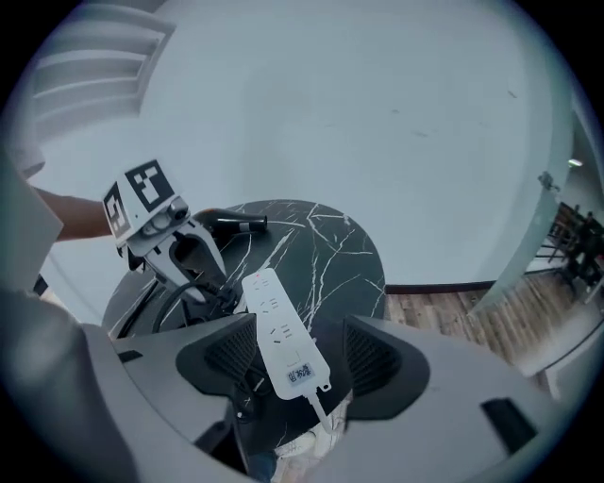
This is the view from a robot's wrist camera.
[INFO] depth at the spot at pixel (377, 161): 0.488 m
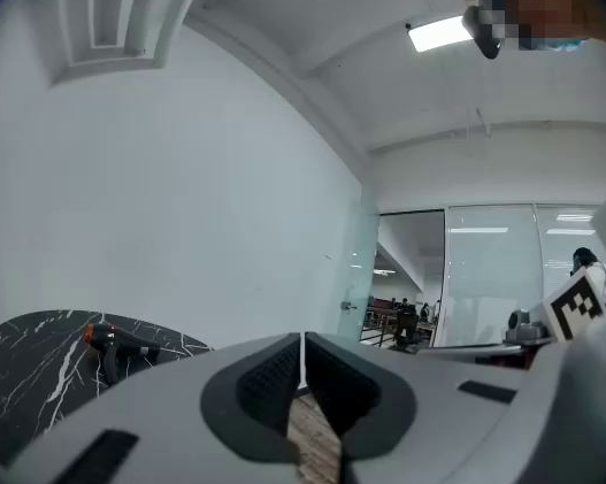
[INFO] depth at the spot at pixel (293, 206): 1.259 m
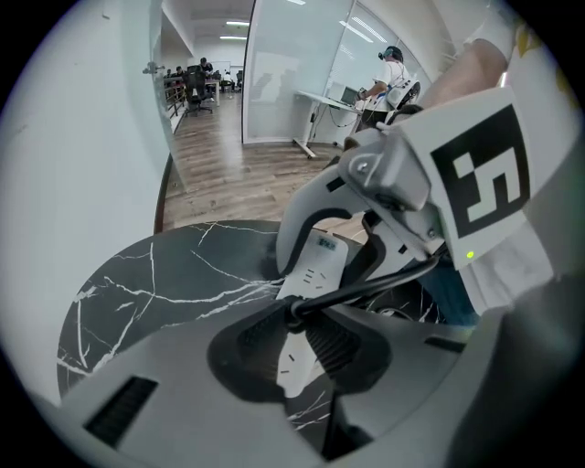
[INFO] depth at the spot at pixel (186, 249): 0.148 m
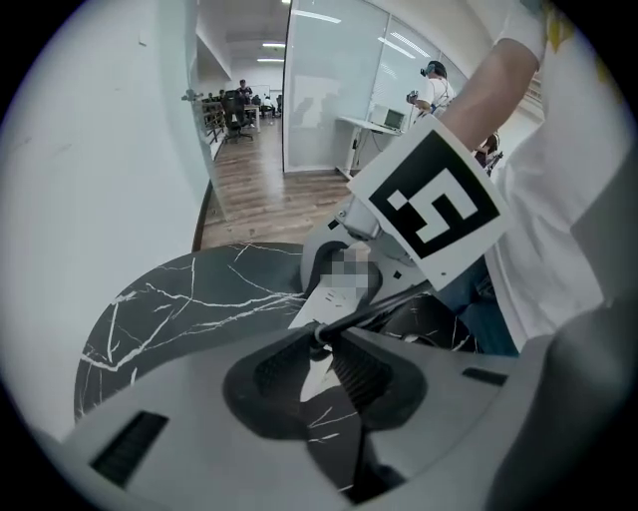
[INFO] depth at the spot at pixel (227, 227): 1.219 m
